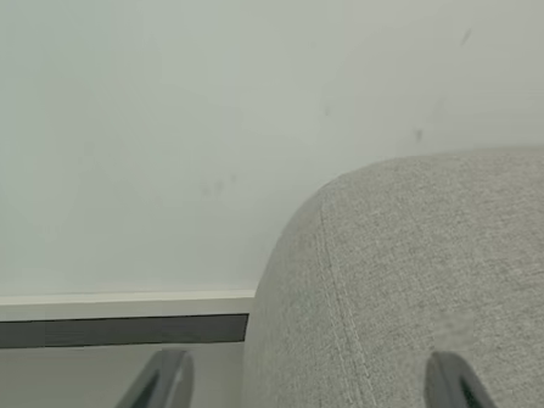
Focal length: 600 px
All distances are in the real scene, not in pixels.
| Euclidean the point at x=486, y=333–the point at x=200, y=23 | 42 centimetres |
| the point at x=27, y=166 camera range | 60 centimetres |
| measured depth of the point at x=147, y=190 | 61 centimetres |
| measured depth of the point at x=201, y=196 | 62 centimetres |
